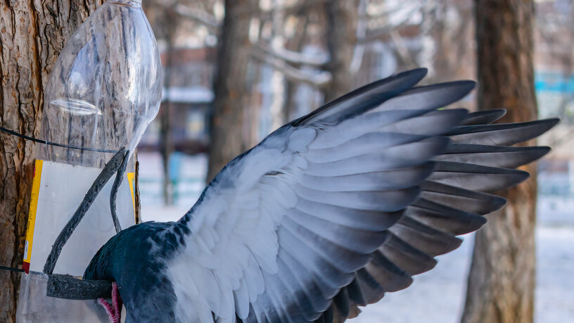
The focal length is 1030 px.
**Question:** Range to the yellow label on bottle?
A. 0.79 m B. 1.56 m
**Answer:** A

